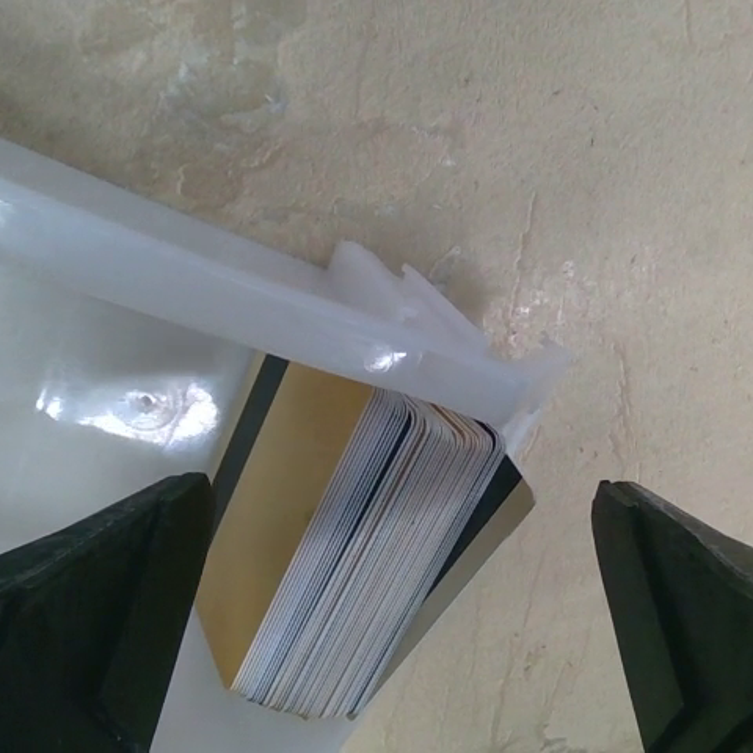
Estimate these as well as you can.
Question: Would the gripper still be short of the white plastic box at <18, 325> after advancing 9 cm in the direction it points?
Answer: No

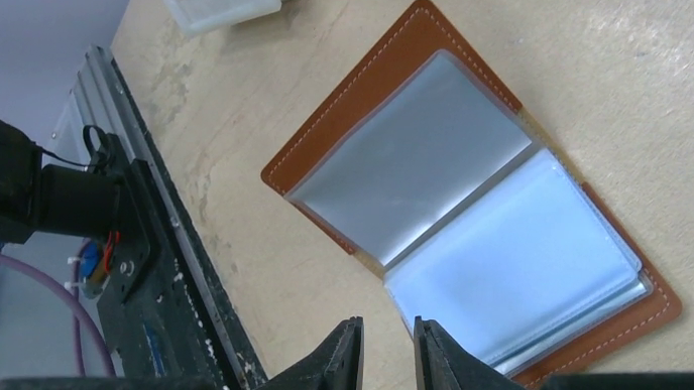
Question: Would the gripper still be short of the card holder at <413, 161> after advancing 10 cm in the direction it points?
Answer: No

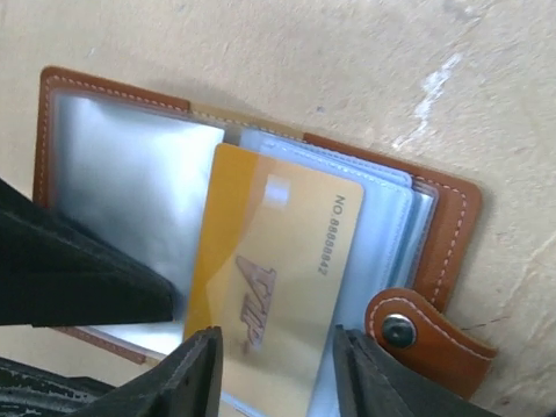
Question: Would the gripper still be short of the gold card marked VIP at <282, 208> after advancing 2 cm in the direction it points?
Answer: Yes

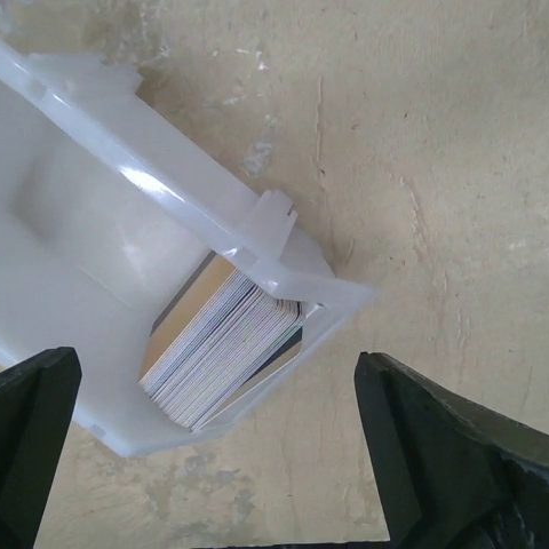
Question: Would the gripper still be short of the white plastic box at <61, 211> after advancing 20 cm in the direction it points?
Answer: No

